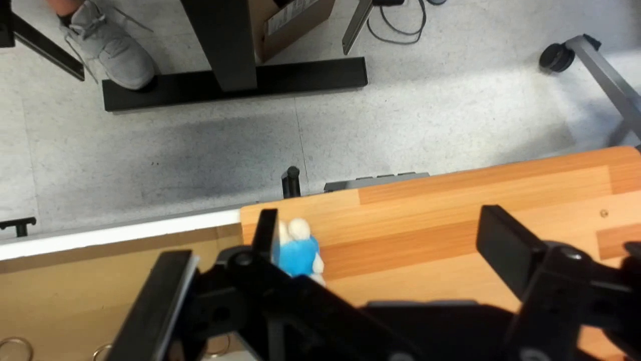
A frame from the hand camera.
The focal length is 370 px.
ok so the spot at pixel (202, 158) and the toy near (299, 255), which one is further away from the camera in this shot Answer: spot at pixel (202, 158)
Estimate the distance between the camera and the spot at pixel (518, 270). Report lengths in m. Leave out the unit. Answer: 0.132
What's the distance from my viewpoint to the spot at pixel (72, 21) in m? Leave out the unit. Answer: 0.743
